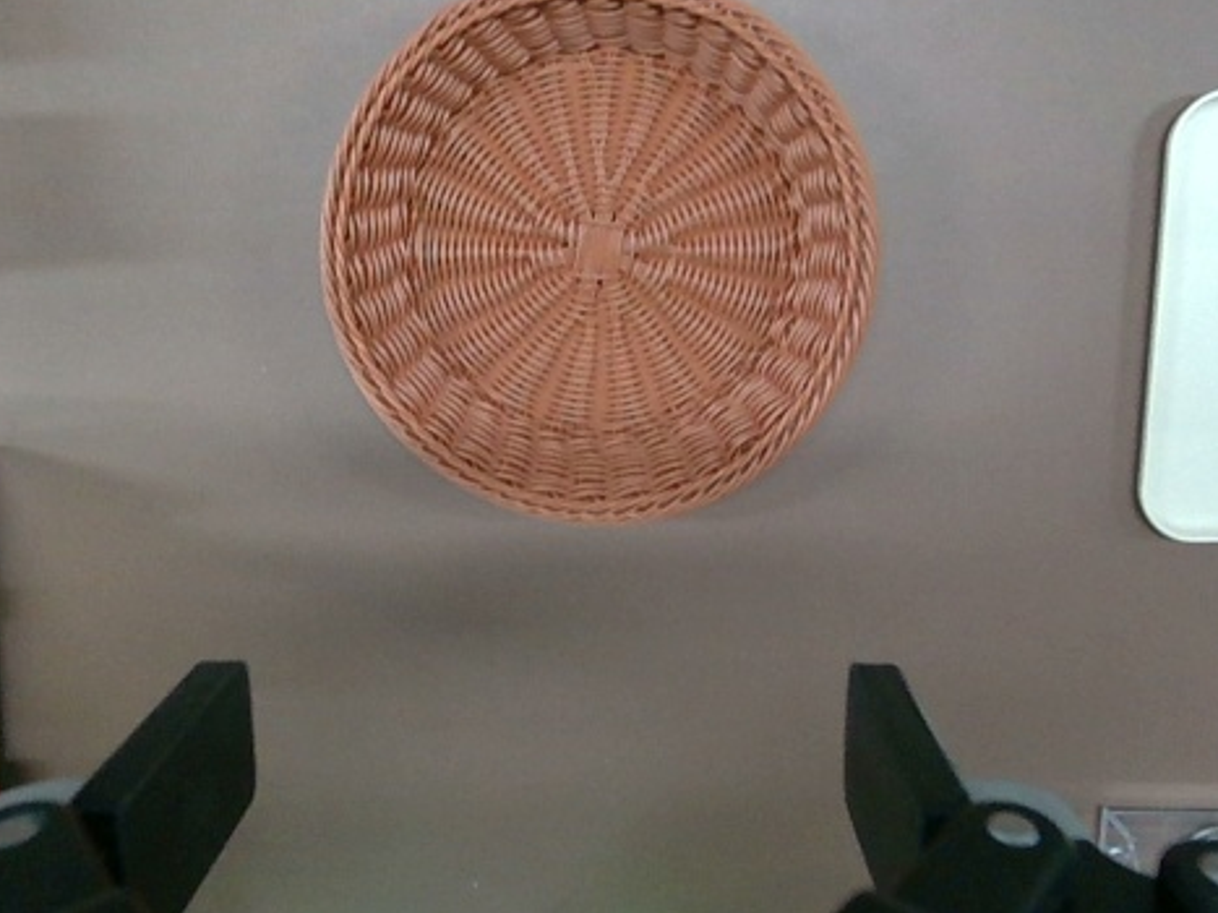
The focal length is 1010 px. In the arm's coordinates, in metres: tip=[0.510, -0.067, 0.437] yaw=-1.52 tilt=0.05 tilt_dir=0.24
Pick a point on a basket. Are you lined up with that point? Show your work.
Basket: at (603, 238)
Going straight down, the gripper lands at: (614, 358)
Error right in the picture ≈ -0.006 m
Error up in the picture ≈ 0.068 m
Picture right, in the arm's axes = (cos(yaw), sin(yaw)) = (cos(-1.52), sin(-1.52)) = (0.051, -0.999)
Picture up, in the arm's axes = (-sin(yaw), cos(yaw)) = (0.999, 0.051)
Move = error right * picture right + error up * picture up = -0.006 * (0.051, -0.999) + 0.068 * (0.999, 0.051) = (0.068, 0.009) m
New position = tip + move = (0.510, -0.067) + (0.068, 0.009) = (0.578, -0.058) m
Length of the move = sqrt(0.068^2 + 0.009^2) = 0.069 m
Lined up (within 0.02 m)? 0.069 >= 0.02, so no
